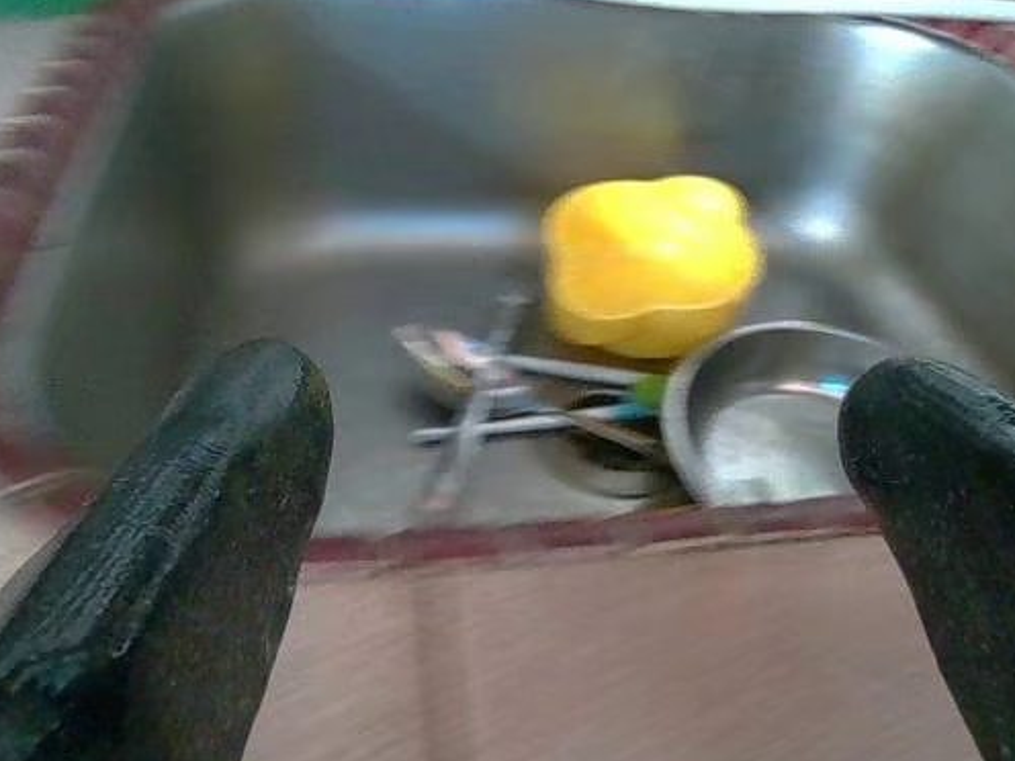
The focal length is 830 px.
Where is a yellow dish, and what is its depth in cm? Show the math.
Position in the image: (649, 260)
Opposite edges: (542, 277), (761, 269)
Size in the image = √((761 − 542)² + (277 − 269)²) = 219 px
Real size ≈ 10.9 cm
Distance = focal length × real size / size in the image = 830 × 10.9 / 219 = 41.3 cm
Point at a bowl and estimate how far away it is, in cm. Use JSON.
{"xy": [766, 434], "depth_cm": 38.1}
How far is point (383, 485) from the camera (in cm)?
34.2
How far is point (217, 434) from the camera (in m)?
0.076
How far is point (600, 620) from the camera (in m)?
0.131
